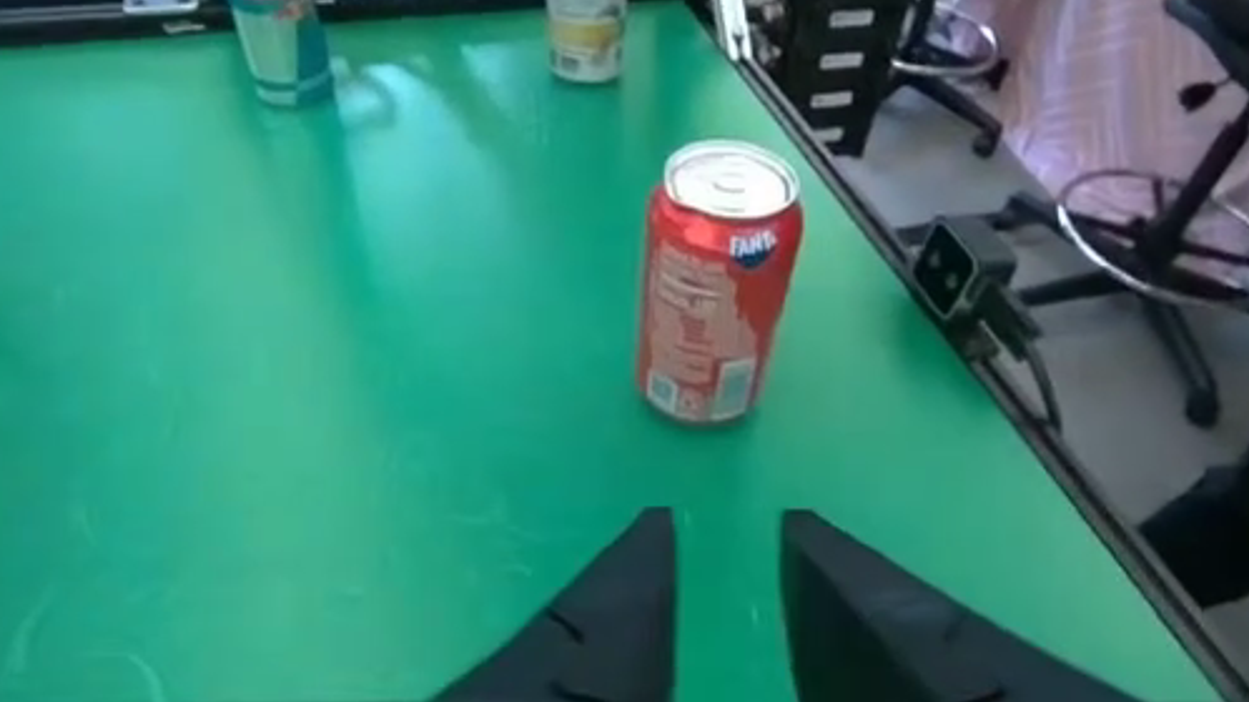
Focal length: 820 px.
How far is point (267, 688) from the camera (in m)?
0.32
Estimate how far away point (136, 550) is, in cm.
36.2
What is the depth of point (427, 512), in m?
0.39
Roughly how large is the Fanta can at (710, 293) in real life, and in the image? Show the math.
Physical span ≈ 13.6 cm
Opposite edges: (685, 422), (741, 142)
Apparent span = √((741 − 685)² + (422 − 142)²) = 286 px
